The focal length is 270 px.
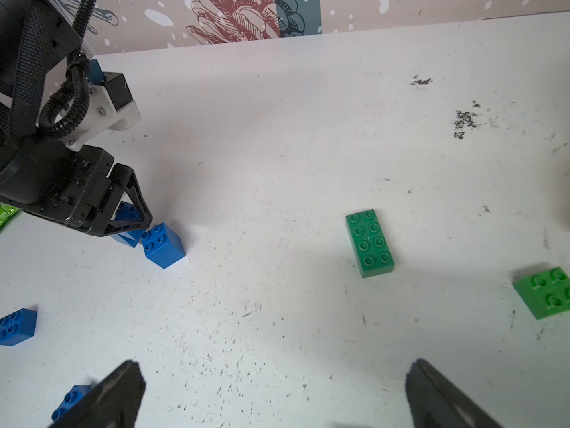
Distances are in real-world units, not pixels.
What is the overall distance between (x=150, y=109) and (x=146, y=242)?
31.6cm

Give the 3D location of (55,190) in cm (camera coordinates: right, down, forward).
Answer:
(-19.1, -1.8, 21.7)

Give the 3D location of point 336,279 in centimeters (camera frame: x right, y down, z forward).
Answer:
(5.5, 6.6, 29.3)

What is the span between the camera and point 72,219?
8.31 inches

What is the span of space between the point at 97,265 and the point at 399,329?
1.260ft

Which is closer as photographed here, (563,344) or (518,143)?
(563,344)

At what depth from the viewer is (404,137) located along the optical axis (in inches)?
14.54

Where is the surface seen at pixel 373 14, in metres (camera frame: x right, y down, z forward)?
(0.162, -0.342, 0.512)

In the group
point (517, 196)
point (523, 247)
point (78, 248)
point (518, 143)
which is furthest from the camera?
point (78, 248)

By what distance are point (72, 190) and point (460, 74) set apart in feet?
1.631

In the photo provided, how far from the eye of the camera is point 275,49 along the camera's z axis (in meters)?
0.534

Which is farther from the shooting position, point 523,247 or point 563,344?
point 523,247

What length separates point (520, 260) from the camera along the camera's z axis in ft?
0.884

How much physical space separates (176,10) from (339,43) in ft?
1.203

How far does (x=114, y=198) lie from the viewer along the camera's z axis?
9.47 inches

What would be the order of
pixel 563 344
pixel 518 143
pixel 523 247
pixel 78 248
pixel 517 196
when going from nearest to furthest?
pixel 563 344 → pixel 523 247 → pixel 517 196 → pixel 518 143 → pixel 78 248

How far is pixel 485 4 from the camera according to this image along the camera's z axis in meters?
0.467

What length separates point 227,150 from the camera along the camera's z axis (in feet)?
1.387

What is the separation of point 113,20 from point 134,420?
821mm

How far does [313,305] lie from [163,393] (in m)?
0.175

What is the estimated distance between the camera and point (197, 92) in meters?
0.516

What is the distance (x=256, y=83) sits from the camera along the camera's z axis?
0.493m

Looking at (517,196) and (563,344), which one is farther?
(517,196)
